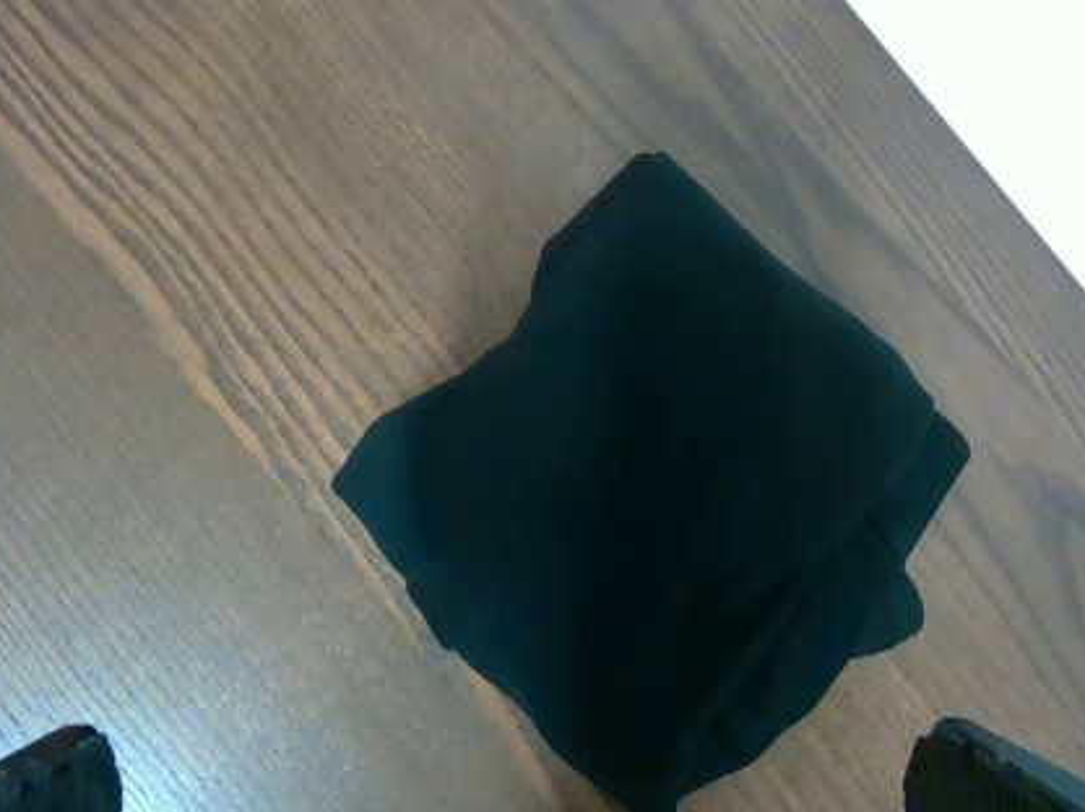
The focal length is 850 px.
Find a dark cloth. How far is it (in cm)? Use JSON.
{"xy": [646, 498], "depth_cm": 27.9}
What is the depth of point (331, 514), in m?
0.302
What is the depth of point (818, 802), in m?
0.326
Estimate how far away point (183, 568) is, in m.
0.287
